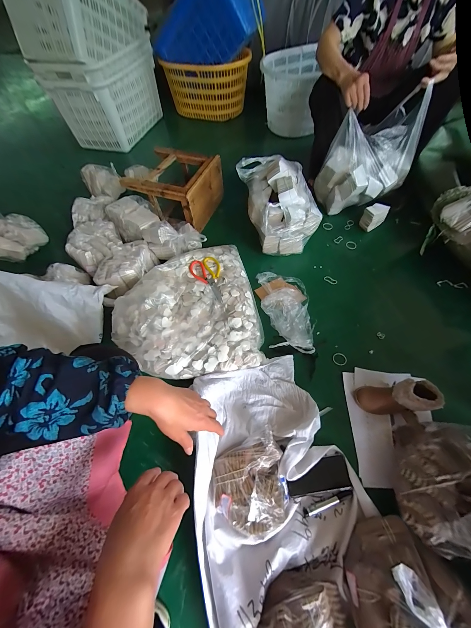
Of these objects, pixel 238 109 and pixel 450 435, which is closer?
pixel 450 435

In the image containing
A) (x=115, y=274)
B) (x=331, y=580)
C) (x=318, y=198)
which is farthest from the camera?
(x=318, y=198)

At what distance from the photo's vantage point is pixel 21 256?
1.075 metres

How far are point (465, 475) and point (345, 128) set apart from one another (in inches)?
46.86

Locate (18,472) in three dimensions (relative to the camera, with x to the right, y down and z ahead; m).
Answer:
(-0.312, 0.228, 0.332)

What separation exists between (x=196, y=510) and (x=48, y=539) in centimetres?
30.5

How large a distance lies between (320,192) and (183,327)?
0.932m

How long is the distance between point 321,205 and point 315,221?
278mm

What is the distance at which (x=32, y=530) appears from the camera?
1.029 ft

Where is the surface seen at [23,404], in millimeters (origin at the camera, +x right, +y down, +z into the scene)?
(-278, 119, 303)

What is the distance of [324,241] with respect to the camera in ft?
3.548

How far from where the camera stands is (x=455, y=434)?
54.3 cm

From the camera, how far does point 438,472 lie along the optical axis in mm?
519

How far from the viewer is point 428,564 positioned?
18.64 inches

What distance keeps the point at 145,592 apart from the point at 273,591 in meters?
0.462

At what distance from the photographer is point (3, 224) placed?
1.045m

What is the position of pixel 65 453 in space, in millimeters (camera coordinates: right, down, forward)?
(-266, 218, 362)

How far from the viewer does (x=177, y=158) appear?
3.762 ft

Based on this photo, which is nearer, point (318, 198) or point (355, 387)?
point (355, 387)

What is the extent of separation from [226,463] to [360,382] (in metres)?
0.472

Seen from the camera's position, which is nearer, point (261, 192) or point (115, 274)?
point (115, 274)

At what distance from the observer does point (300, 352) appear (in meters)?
0.791

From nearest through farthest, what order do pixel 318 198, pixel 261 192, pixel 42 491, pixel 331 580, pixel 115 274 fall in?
pixel 42 491, pixel 331 580, pixel 115 274, pixel 261 192, pixel 318 198
